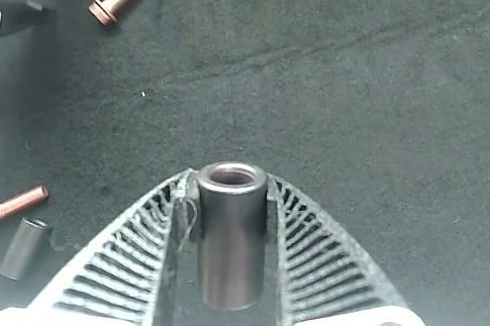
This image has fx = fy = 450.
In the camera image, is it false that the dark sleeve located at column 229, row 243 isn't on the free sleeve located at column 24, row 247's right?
Yes
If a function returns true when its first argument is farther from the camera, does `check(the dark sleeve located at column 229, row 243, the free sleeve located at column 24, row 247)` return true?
No
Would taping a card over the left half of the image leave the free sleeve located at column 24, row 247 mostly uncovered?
No
